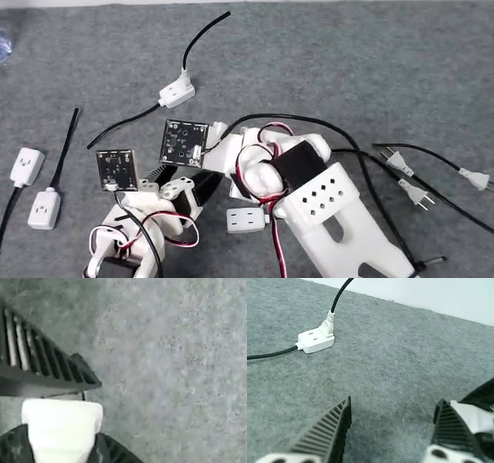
the spot at (x=200, y=326) camera depth:
279 mm.
deeper of the spot at (x=94, y=284) and the white two-prong plug located at (x=58, y=436):
The spot at (x=94, y=284).
camera-to-spot at (x=123, y=305) distance:
252 mm.
the spot at (x=108, y=406) z-depth:
257 mm.
